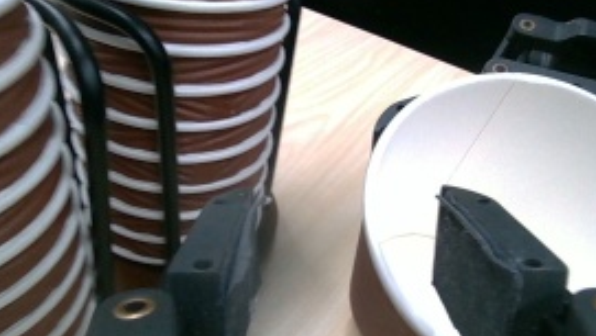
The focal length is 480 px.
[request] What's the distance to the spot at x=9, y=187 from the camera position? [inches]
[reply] around 4.4 in
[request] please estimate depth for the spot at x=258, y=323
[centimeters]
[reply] around 21.2 cm
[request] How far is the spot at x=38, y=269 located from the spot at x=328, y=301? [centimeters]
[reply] around 13.6 cm
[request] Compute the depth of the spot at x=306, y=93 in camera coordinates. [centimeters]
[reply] around 39.6 cm
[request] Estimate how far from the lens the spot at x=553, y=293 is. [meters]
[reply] around 0.070 m
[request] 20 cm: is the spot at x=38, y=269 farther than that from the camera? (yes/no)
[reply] no
